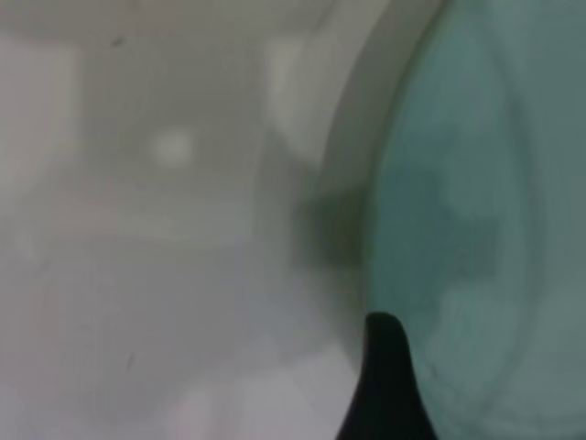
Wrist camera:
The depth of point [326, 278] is 0.178 metres.
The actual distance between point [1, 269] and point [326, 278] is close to 0.092 metres.
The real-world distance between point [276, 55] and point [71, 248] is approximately 0.077 metres.
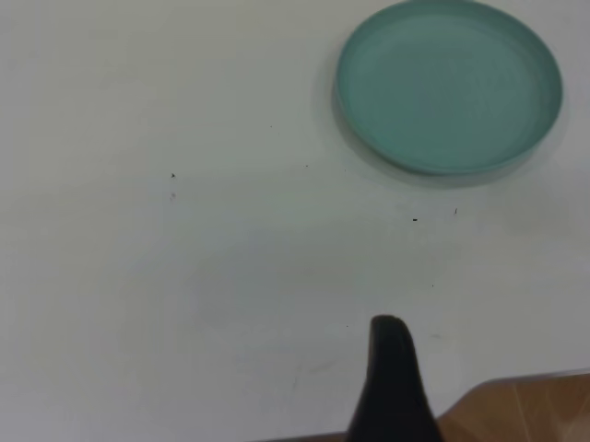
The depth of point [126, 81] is 0.550 metres.
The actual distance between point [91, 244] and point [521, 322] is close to 0.353 metres.
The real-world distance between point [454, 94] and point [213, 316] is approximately 0.297 metres.
